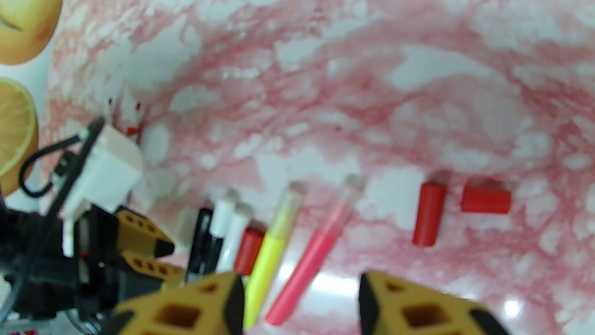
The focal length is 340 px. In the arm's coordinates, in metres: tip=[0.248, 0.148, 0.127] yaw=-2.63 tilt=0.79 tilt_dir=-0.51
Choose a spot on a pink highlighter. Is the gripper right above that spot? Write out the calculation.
Pink highlighter: at (311, 258)
Where the gripper would land: (399, 230)
Error right in the picture ~ -0.058 m
Error up in the picture ~ -0.019 m
Picture right, in the arm's axes = (cos(yaw), sin(yaw)) = (cos(-2.63), sin(-2.63)) = (-0.872, -0.490)
Picture up, in the arm's axes = (-sin(yaw), cos(yaw)) = (0.490, -0.872)
Move = error right * picture right + error up * picture up = -0.058 * (-0.872, -0.490) + (-0.019) * (0.490, -0.872) = (0.041, 0.045) m
Goal = tip + move = (0.248, 0.148) + (0.041, 0.045) = (0.289, 0.193) m
Length of the move = sqrt(0.041**2 + 0.045**2) = 0.061 m
Lined up (within 0.02 m)? 0.061 >= 0.02, so no
